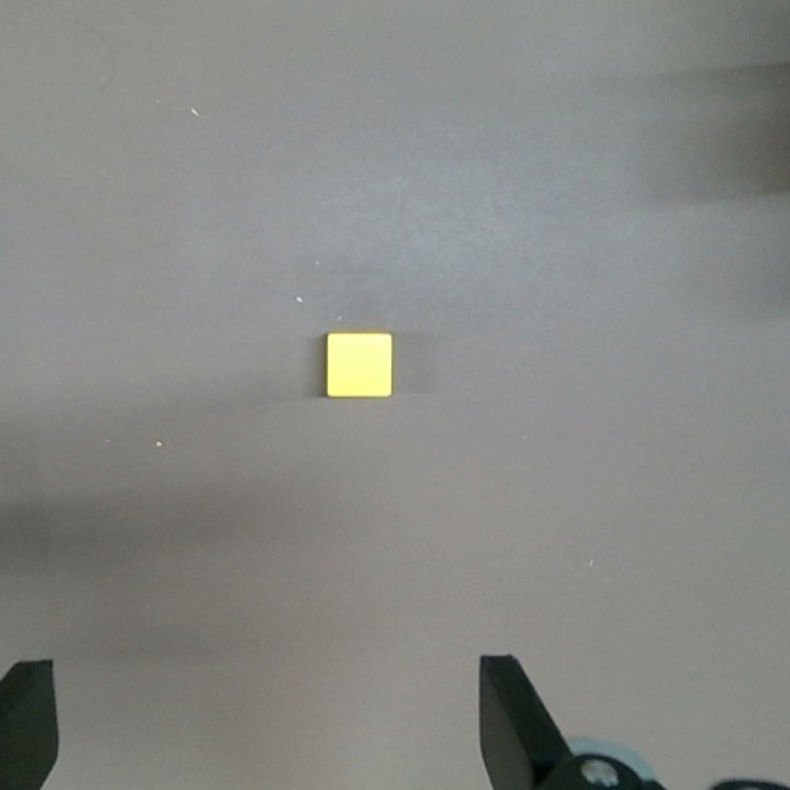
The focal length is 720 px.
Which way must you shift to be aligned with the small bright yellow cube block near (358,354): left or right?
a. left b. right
b
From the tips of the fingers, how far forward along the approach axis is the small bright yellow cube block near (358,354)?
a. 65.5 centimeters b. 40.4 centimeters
b
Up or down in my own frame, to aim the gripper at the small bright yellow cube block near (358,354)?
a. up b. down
a
